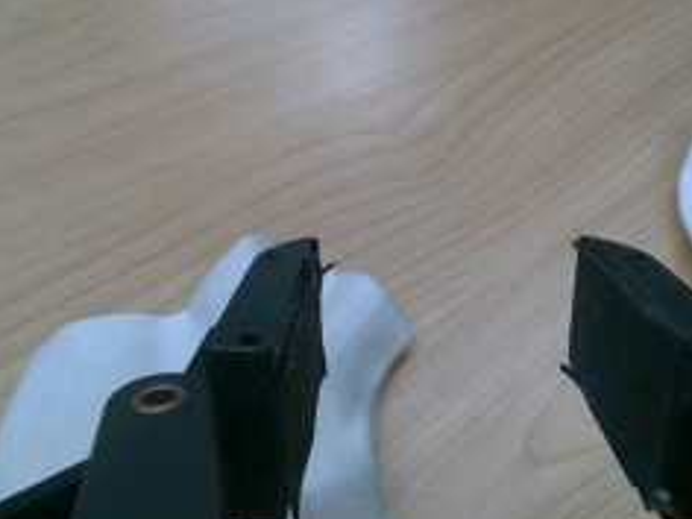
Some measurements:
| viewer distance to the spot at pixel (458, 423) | 0.167 m |
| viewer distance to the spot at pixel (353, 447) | 0.149 m |
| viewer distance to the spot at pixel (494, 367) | 0.176 m |
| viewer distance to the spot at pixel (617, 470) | 0.156 m |
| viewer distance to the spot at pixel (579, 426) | 0.164 m |
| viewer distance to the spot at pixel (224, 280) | 0.179 m |
